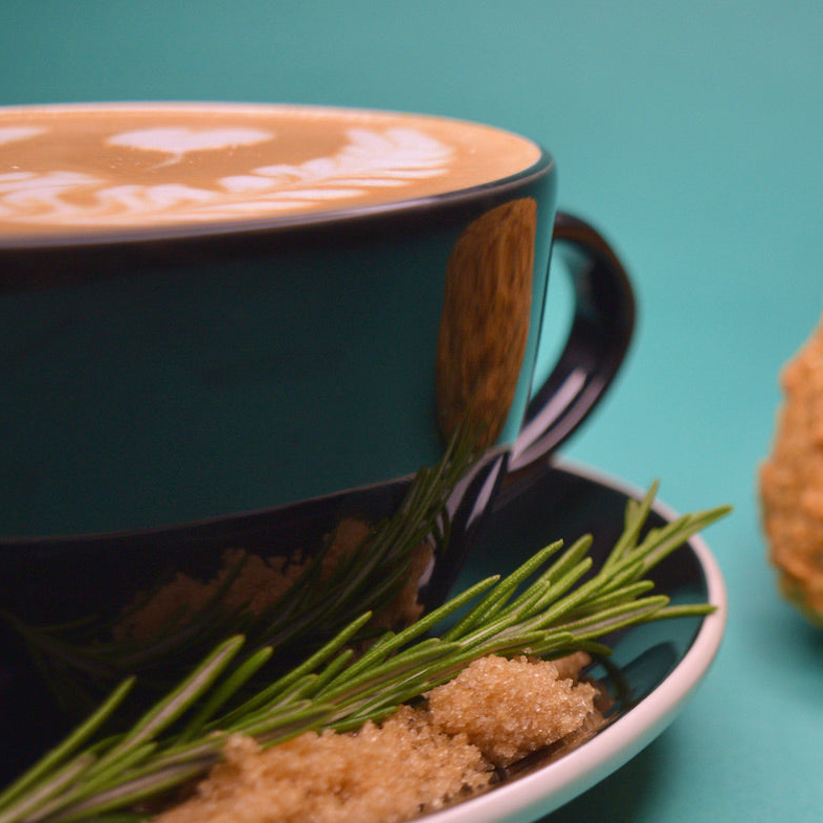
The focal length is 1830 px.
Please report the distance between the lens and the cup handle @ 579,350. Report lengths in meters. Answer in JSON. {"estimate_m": 0.270}
